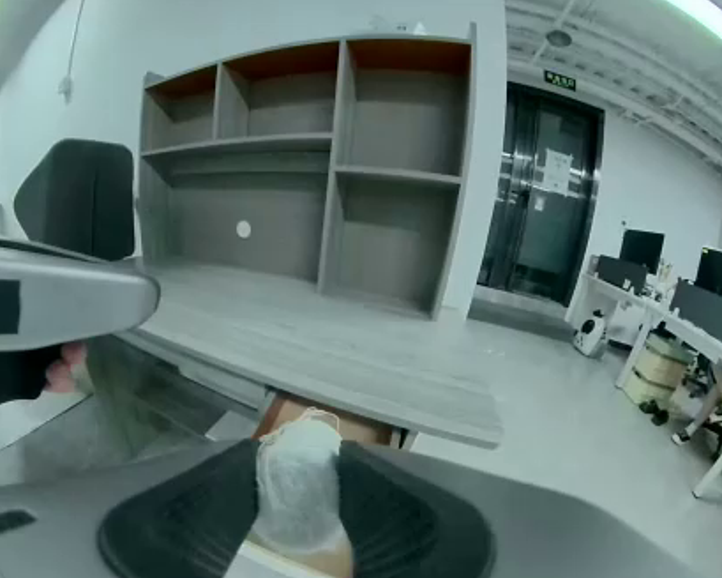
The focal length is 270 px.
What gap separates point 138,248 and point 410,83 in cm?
106.6

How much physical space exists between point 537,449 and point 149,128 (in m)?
2.169

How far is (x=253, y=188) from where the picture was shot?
69.7 centimetres

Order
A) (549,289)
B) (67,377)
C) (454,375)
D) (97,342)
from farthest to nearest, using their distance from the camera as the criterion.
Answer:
(549,289), (97,342), (454,375), (67,377)

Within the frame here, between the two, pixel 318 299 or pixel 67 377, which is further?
pixel 318 299

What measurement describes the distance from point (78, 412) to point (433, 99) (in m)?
1.345

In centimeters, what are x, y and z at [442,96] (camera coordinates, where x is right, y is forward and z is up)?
(20.0, 55.3, 43.8)

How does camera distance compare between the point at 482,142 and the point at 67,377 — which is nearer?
the point at 67,377

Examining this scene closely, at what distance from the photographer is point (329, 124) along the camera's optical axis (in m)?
0.615

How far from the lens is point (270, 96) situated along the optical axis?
617 mm

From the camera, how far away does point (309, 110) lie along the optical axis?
2.010 feet

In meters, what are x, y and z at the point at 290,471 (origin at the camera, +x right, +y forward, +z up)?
(-0.027, 0.092, -0.075)

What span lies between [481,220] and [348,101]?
0.394m

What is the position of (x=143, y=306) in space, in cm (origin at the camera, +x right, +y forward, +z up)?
(-9.5, 9.3, -0.6)

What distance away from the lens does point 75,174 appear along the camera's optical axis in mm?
470

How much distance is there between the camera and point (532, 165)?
2.813 metres

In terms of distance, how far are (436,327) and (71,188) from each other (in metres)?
1.038

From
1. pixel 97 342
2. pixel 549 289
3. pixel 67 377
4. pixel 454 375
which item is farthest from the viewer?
pixel 549 289

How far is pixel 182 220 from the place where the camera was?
2.520 feet

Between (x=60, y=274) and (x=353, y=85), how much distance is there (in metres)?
0.687

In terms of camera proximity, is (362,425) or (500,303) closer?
(362,425)

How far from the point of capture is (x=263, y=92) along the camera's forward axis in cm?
61.6

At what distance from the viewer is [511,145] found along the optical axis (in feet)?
9.218
